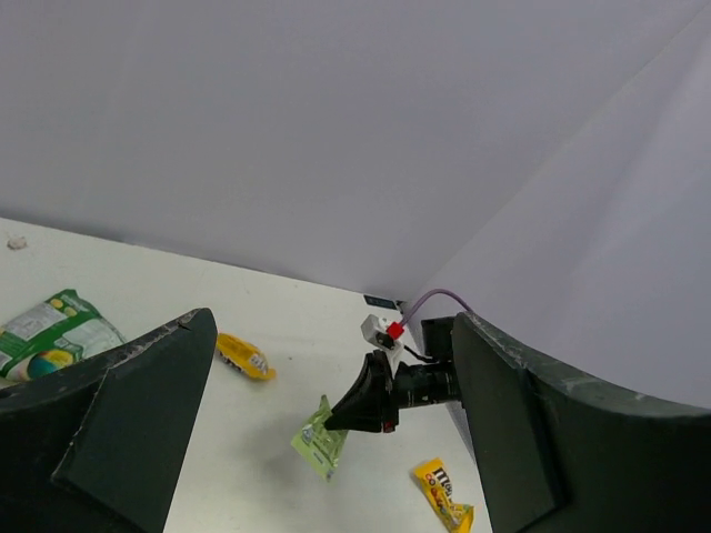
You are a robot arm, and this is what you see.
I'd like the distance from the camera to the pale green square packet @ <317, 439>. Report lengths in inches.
24.0 inches

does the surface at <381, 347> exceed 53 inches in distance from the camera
no

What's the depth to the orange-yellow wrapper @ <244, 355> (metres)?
0.716 metres

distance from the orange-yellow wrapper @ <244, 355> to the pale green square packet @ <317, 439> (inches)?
7.5 inches

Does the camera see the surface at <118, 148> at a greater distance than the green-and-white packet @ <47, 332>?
yes

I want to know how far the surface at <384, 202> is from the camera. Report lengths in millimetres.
907 millimetres

